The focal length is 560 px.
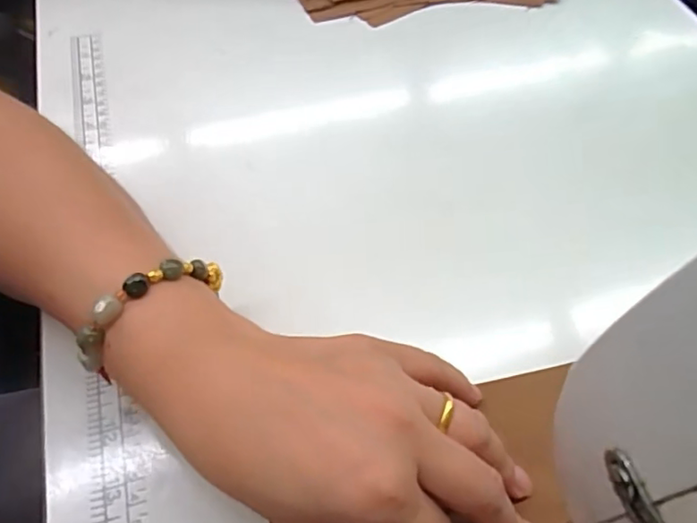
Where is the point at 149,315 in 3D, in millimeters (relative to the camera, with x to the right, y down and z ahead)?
(-82, 22, 230)

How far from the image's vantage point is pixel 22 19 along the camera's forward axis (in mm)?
673

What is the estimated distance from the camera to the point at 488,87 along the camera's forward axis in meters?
0.502

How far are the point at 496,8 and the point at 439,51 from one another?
0.059m

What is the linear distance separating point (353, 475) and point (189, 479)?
96 millimetres

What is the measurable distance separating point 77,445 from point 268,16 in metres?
0.344

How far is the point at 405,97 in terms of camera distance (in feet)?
1.613

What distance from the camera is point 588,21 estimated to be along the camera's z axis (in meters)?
0.481

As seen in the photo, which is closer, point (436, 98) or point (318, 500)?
point (318, 500)

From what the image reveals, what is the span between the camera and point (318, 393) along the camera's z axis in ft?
0.717

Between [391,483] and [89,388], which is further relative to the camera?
[89,388]

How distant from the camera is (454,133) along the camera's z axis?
1.708 feet

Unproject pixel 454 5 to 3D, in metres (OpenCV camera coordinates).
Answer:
(0.089, -0.218, 0.470)

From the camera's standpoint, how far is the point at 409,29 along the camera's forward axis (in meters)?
0.460

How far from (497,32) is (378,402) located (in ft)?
1.251

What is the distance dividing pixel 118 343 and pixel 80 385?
0.213 feet

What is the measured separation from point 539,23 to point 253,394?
417mm

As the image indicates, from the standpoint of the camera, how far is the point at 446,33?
1.551ft

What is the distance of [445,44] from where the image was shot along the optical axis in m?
0.476

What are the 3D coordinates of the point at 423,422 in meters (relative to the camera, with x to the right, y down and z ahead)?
(0.028, 0.060, 0.219)

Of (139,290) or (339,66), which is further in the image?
(339,66)

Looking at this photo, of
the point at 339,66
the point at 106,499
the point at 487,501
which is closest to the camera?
the point at 487,501

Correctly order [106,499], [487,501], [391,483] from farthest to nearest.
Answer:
[106,499], [487,501], [391,483]
